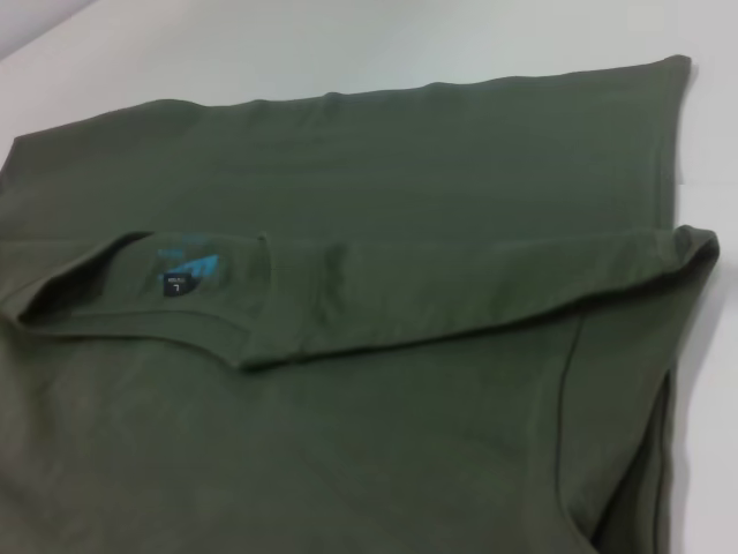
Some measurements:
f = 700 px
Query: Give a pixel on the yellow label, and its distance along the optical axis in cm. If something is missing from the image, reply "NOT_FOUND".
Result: NOT_FOUND
Query: Need depth of the point at (x=300, y=236) from the camera. I need it in cm. Round it.
Result: 41 cm
Query: From where the camera sits, does the point at (x=313, y=197) lie nearer than the point at (x=604, y=336)? Yes or no?
Result: no
Query: So how far away from us is the label in this picture? I need it in cm. Round it. If something is missing from the image, reply "NOT_FOUND".
Result: 41 cm
